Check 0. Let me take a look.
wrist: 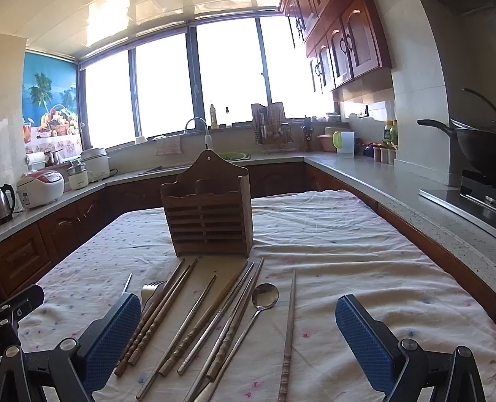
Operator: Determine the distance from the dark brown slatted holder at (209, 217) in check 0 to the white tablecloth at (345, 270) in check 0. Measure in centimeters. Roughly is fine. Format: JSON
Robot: {"answer_cm": 24}
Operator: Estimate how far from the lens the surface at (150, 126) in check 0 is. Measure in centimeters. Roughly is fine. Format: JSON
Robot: {"answer_cm": 213}
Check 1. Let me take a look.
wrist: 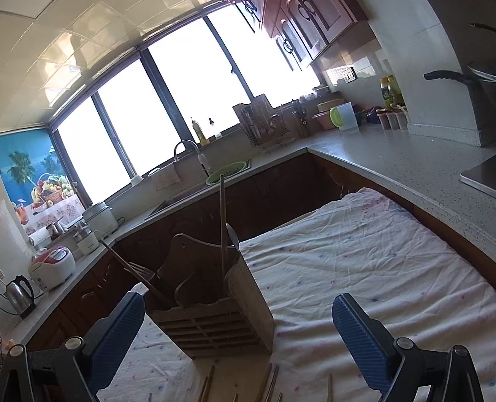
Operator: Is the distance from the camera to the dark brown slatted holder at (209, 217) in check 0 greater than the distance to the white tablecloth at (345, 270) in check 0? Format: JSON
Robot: {"answer": true}
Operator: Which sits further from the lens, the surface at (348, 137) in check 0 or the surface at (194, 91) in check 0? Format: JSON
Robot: {"answer": "surface at (194, 91) in check 0"}
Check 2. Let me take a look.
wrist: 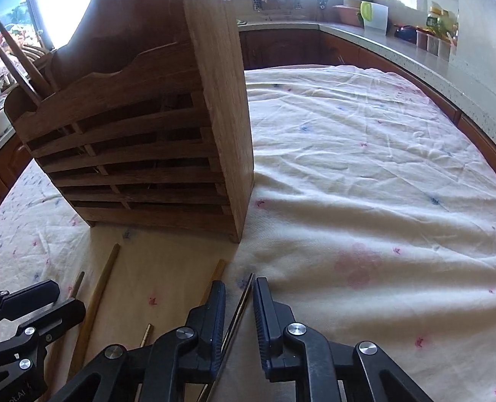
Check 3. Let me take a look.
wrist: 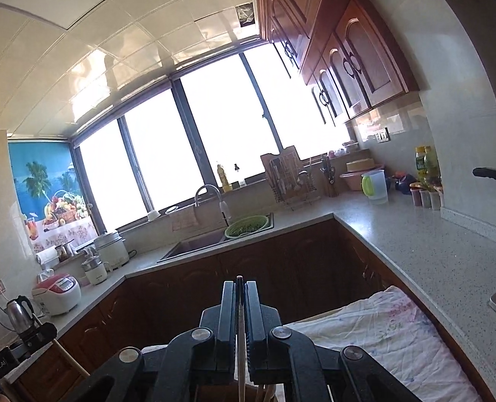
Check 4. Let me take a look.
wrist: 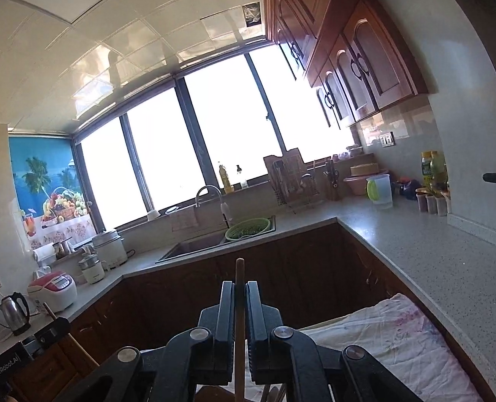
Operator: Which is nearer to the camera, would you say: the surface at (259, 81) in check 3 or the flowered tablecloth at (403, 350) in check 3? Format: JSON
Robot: {"answer": "flowered tablecloth at (403, 350) in check 3"}
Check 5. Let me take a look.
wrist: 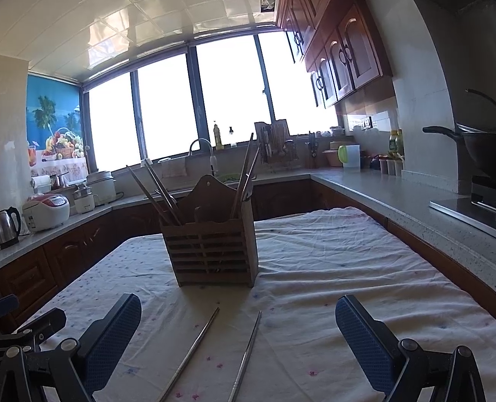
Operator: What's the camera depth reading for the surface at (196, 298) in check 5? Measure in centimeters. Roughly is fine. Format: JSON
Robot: {"answer_cm": 34}
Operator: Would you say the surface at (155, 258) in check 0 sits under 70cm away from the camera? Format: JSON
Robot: {"answer": true}
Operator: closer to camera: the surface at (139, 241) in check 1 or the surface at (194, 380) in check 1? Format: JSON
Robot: {"answer": "surface at (194, 380) in check 1"}
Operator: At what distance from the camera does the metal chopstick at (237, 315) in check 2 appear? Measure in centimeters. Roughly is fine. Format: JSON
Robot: {"answer_cm": 11}
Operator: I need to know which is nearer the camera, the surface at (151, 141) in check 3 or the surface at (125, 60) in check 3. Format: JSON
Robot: {"answer": "surface at (125, 60) in check 3"}
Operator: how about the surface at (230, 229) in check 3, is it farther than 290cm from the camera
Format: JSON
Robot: {"answer": false}
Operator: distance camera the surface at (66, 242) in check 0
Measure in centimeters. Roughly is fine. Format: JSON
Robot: {"answer_cm": 104}
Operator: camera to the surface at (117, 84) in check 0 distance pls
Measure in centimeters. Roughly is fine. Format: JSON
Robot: {"answer_cm": 199}
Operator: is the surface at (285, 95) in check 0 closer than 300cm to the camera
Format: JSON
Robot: {"answer": true}
